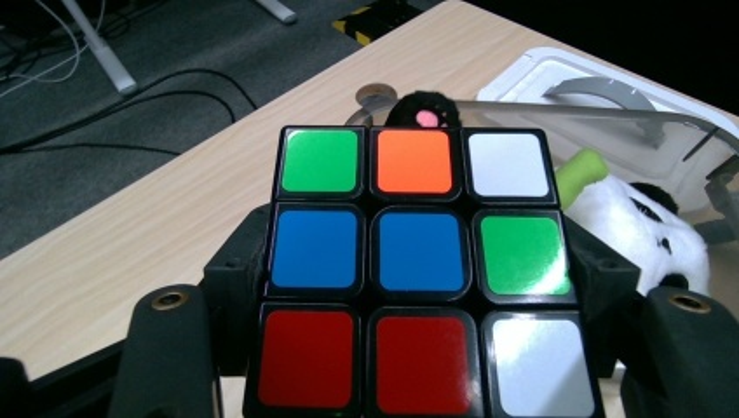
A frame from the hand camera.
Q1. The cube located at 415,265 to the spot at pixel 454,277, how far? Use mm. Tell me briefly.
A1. It comes to 8 millimetres.

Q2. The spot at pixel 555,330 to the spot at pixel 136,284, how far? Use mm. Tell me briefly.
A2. It comes to 348 millimetres.

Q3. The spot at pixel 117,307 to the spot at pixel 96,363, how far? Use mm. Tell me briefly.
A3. It comes to 306 millimetres.

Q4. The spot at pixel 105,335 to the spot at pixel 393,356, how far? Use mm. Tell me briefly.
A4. It comes to 324 millimetres.

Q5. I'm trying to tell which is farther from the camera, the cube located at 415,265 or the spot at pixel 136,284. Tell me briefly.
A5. The spot at pixel 136,284 is further away.

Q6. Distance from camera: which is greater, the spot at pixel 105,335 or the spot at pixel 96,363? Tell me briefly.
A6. That's the spot at pixel 105,335.

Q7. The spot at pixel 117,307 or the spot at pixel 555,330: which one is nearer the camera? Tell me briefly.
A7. The spot at pixel 555,330.

